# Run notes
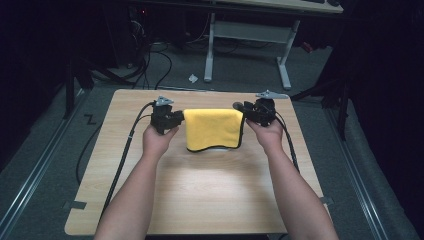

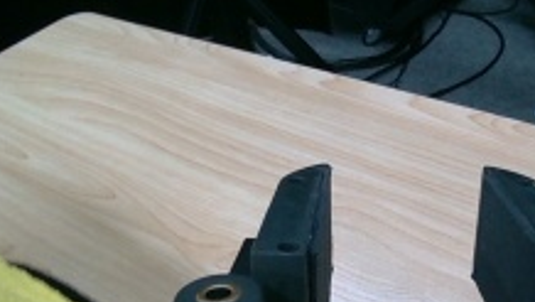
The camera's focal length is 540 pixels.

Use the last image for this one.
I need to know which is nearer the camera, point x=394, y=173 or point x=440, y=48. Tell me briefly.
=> Point x=394, y=173 is closer to the camera.
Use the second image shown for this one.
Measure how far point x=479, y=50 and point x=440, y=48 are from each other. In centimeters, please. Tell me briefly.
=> Roughly 11.8 centimetres.
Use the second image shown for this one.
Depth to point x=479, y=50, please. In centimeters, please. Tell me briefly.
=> Its depth is about 151.5 centimetres.
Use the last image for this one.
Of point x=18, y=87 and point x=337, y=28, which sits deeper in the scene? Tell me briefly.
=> Point x=337, y=28 is more distant.
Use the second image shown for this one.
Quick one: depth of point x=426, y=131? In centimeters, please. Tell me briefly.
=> It's 34.5 centimetres away.
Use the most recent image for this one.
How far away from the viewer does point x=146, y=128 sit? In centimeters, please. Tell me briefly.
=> 41.8 centimetres or so.
